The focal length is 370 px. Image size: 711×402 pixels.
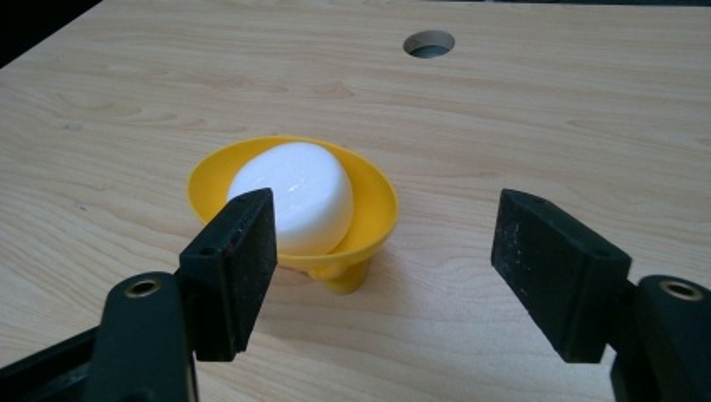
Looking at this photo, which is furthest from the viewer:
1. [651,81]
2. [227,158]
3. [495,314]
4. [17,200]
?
[17,200]

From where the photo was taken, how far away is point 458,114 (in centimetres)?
29.1

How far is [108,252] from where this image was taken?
0.863ft

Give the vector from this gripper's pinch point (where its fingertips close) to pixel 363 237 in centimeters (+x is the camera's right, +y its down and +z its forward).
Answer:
(-0.5, 1.2, 7.9)

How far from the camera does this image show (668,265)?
0.640 ft

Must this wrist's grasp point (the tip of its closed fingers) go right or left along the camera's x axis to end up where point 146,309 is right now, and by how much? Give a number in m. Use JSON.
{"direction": "left", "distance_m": 0.043}

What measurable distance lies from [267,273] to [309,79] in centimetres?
29.5

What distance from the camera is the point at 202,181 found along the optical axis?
8.51 inches

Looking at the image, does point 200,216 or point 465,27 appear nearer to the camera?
point 200,216

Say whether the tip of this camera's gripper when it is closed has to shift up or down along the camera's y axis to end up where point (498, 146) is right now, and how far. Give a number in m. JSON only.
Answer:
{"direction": "up", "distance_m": 0.046}

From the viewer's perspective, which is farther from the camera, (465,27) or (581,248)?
(465,27)

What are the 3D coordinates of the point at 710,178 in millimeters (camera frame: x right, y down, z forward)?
(218, -14, 222)

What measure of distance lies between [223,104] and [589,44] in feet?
1.104

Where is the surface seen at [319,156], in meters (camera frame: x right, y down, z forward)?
(-0.019, -0.024, 0.197)

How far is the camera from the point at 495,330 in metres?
0.189

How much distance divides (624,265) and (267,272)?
77 millimetres

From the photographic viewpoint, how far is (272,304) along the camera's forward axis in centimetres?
21.8

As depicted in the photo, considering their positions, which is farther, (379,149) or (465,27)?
(465,27)

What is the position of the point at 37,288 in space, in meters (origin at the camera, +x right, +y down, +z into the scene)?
(-0.222, 0.062, 0.254)

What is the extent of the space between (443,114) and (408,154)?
0.051m

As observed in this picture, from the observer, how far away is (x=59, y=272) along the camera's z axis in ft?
0.851

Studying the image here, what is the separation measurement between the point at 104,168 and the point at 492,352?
340 mm

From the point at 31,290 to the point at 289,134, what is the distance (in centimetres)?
21.6

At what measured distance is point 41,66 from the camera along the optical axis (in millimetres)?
467

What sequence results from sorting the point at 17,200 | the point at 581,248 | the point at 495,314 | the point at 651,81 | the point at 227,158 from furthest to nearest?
the point at 17,200 → the point at 651,81 → the point at 227,158 → the point at 495,314 → the point at 581,248

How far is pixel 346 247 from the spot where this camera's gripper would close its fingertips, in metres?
0.082

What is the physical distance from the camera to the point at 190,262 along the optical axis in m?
0.068
